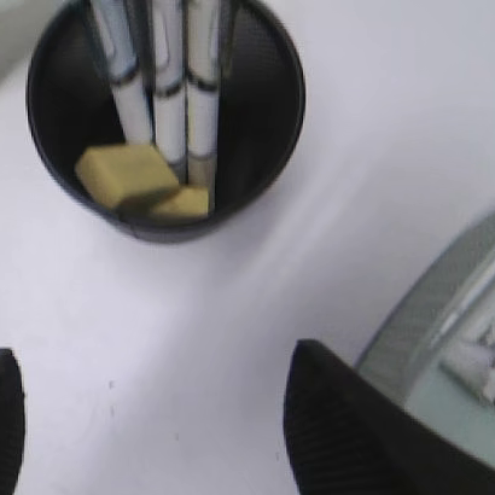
**Question:** Before grasping the pen holder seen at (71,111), what lateral and vertical alignment move is needed, in centimetres?
**Answer:** 3 cm left; 4 cm up

**Question:** I need to point straight at the white pen seen at (126,77). How much left/right, how much up/down, in centimetres?
**Answer:** 1 cm left; 5 cm up

**Question:** please estimate depth for the white pen seen at (126,77)
Answer in centimetres.
**Answer:** about 19 cm

**Question:** What's the approach distance from the fingertips to the pen holder, in centimetres?
**Answer:** about 10 cm

